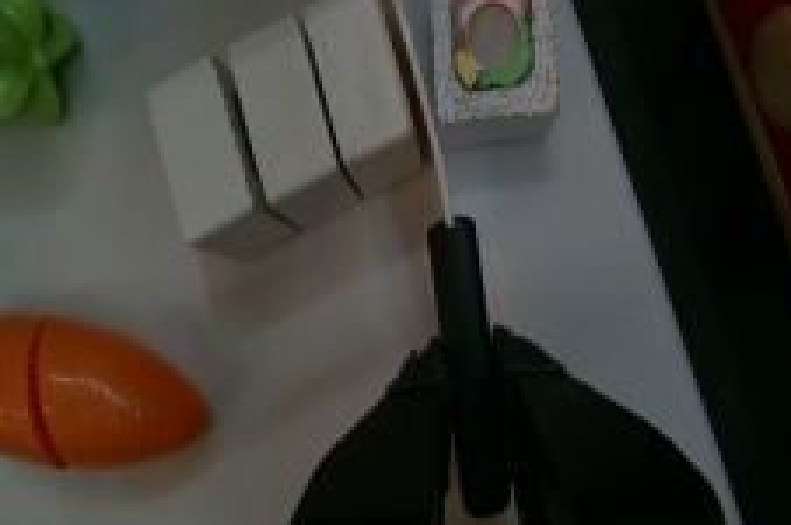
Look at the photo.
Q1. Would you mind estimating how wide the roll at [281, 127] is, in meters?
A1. roughly 0.022m

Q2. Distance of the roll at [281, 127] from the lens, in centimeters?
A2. roughly 16.1cm

